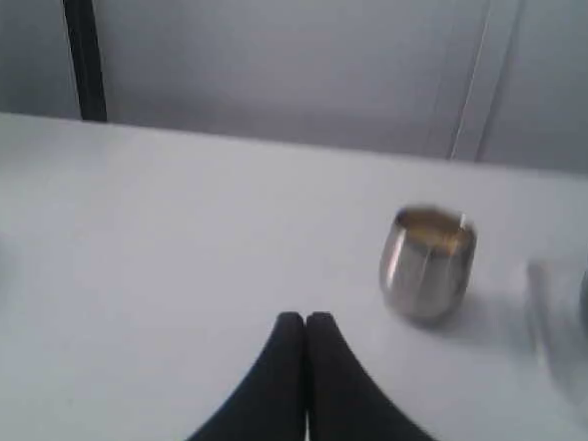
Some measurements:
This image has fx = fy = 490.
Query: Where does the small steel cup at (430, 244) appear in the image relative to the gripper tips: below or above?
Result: above
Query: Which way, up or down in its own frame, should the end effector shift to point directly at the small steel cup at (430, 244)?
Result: down
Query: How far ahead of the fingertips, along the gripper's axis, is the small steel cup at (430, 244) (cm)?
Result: 26.0
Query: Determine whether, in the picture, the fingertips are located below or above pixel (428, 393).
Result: above
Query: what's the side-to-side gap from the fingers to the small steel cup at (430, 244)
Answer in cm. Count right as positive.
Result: +10.5
